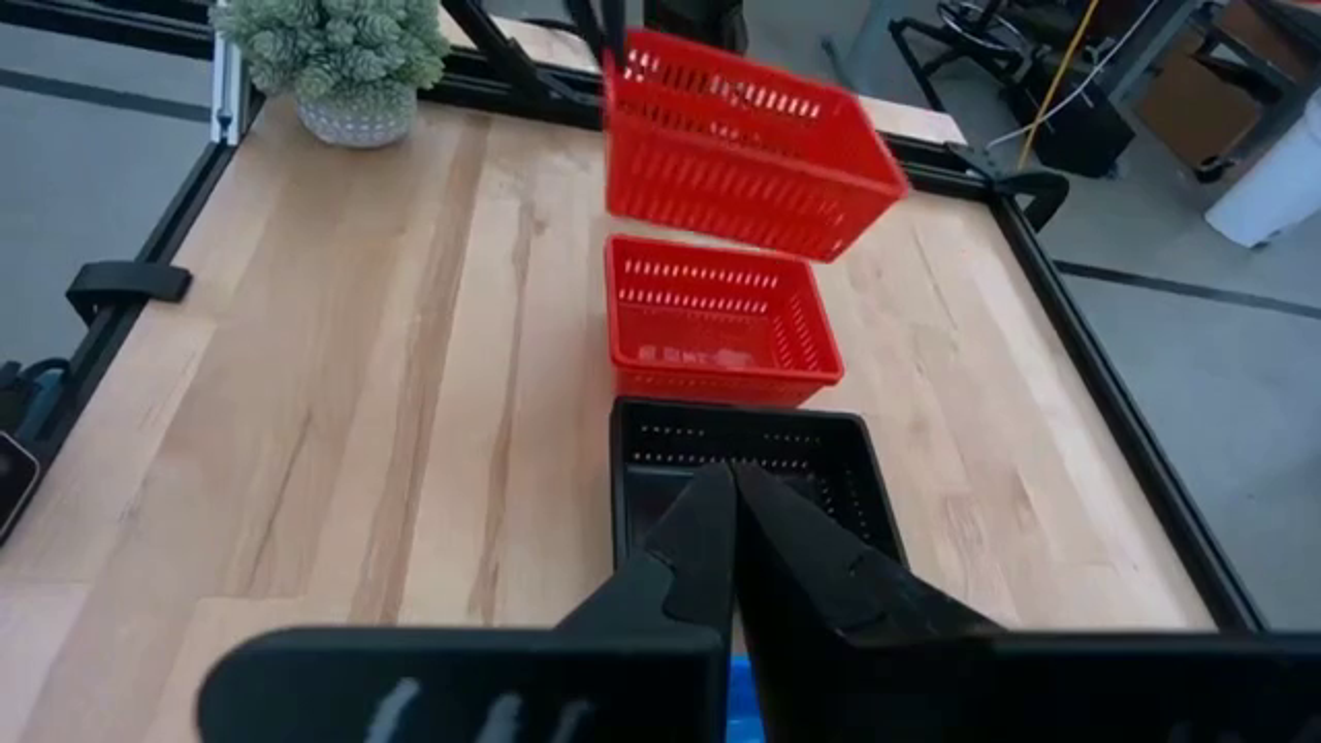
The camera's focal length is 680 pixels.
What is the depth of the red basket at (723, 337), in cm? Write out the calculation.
True size ≈ 15.7 cm
Edge pixels: (609, 313), (829, 333)
Apparent size = √((829 - 609)² + (333 - 313)²) = 221 px
Distance from the camera = focal length × true size / apparent size = 680 × 15.7 / 221 = 48.3 cm
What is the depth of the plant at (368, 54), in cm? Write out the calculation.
True size ≈ 13.7 cm
Edge pixels: (244, 54), (444, 54)
Apparent size = 444 - 244 = 200 px
Distance from the camera = focal length × true size / apparent size = 680 × 13.7 / 200 = 46.6 cm
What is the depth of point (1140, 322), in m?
2.227
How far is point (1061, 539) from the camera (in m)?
0.469
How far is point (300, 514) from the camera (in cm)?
35.7
